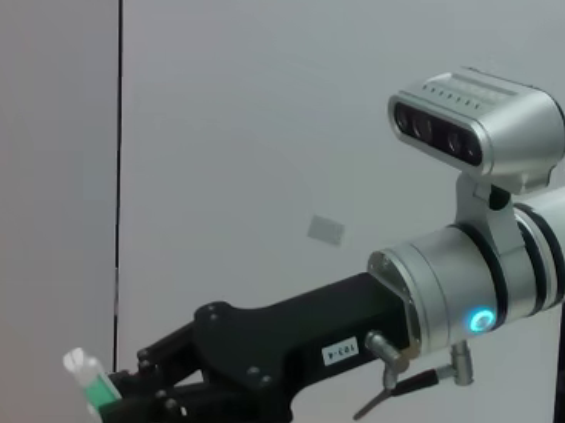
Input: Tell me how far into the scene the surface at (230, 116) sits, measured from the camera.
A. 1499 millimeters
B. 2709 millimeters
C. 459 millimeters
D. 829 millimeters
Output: D.
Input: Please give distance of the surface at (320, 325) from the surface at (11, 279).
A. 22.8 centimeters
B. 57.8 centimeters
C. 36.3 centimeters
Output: C.
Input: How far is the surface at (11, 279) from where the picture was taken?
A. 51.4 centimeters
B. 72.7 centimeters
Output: B.
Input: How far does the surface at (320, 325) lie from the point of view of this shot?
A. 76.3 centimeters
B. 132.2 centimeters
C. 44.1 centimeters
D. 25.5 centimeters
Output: C.
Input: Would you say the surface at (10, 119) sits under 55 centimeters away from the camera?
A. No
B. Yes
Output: A.
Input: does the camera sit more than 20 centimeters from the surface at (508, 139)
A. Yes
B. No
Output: A.
